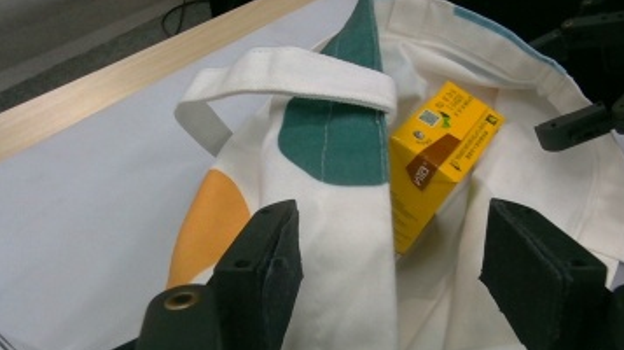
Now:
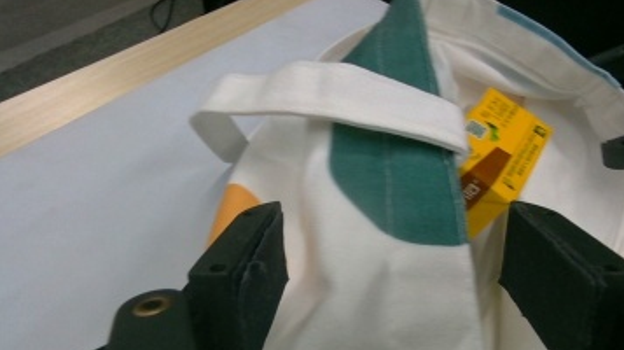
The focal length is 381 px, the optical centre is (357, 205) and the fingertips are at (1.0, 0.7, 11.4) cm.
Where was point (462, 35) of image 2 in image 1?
[425, 37]
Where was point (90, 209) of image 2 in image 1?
[93, 198]
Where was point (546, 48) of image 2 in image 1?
[500, 42]
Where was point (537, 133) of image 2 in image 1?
[488, 121]
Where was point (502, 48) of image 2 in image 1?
[462, 45]
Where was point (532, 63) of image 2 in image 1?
[490, 57]
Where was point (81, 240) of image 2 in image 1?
[84, 227]
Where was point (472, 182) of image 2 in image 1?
[423, 165]
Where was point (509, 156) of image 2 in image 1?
[459, 141]
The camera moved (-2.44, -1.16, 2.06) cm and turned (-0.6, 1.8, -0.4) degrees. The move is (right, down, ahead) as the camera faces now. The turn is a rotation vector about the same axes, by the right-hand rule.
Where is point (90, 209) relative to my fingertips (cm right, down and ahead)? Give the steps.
Same point in image 1: (93, 198)
Lens distortion: small
Corrected for the turn = (93, 198) rotated by (0.6, -1.8, 0.4) degrees = (75, 192)
Parallax in y = 192 - 209 = -17 px
Pixels from centre = 192 - 205 = -13 px
Depth = (focal length * move down - pixels from centre * move ahead) / parallax = (381 * (-1.16) - (-13) * 2.06) / (-17) = (-441.96 - (-26.78)) / (-17) = -415.18 / (-17) = 24.4 cm
Right of the camera: about -17.3 cm
Down from the camera: about 0.3 cm
From the fingertips = (right, down, depth) - fingertips = (-17.3, 0.3, 24.4) - (1.0, 0.7, 11.4) = (-18.3, -0.4, 13.0) cm
Between the fingers? no
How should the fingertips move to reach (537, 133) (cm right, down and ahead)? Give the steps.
Same point in image 1: (488, 121)
Lens distortion: small
Corrected for the turn = (488, 121) rotated by (0.6, -1.8, 0.4) degrees = (476, 119)
Parallax in x = 476 - 537 = -61 px
Pixels from centre = 476 - 357 = 119 px
Depth = (focal length * move right - pixels from centre * move ahead) / parallax = (381 * (-2.44) - 119 * 2.06) / (-61) = (-929.64 - 245.14) / (-61) = -1174.78 / (-61) = 19.3 cm
Right of the camera = (x - centre x) * depth / focal length = (537 - 357) * 19.3 / 381 = 9.1 cm
Down from the camera = (y - centre y) * depth / focal length = (133 - 205) * 19.3 / 381 = -3.6 cm
From the fingertips = (right, down, depth) - fingertips = (9.1, -3.6, 19.3) - (1.0, 0.7, 11.4) = (8.1, -4.3, 7.9) cm
Between the fingers? no
